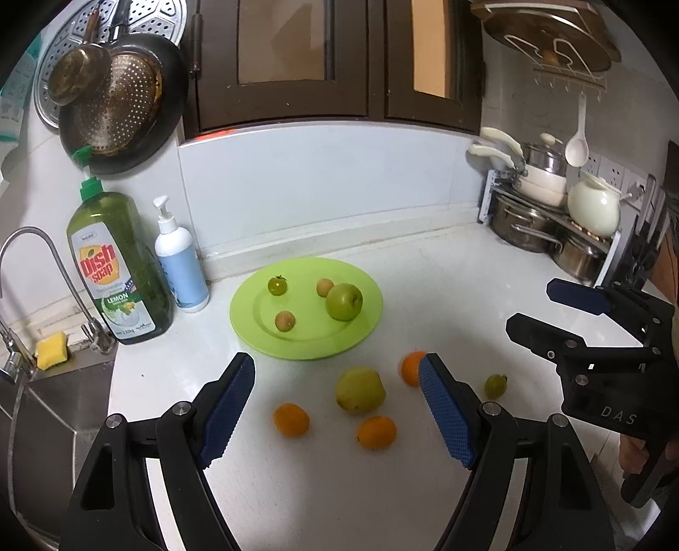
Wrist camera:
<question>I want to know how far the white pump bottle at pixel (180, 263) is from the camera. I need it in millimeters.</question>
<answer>322 millimeters</answer>
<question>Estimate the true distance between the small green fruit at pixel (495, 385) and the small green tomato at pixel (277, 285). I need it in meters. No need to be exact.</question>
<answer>0.33 meters</answer>
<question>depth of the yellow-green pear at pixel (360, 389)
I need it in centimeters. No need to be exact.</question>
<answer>23 centimeters</answer>
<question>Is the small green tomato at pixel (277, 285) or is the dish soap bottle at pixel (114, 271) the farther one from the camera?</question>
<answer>The small green tomato</answer>
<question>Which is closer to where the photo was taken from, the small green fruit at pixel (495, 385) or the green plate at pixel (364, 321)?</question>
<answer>The small green fruit</answer>
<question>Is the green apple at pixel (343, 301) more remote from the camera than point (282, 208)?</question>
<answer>Nope</answer>
